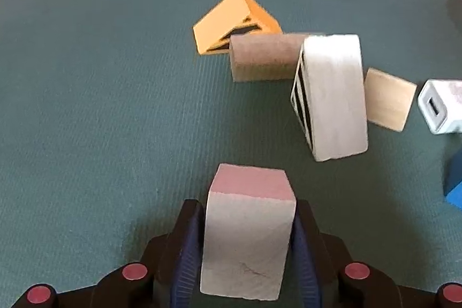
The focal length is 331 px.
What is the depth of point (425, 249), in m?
0.125
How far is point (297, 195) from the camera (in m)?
0.141
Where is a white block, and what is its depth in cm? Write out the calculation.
Pixel: (243, 241)
Edge pixels: (204, 227), (291, 237)
Apparent size = sqrt((291 - 204)**2 + (237 - 227)**2) = 88 px
Real size ~ 2.9 cm
Depth = focal length * real size / apparent size = 331 * 2.9 / 88 = 10.9 cm
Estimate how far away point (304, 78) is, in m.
0.148
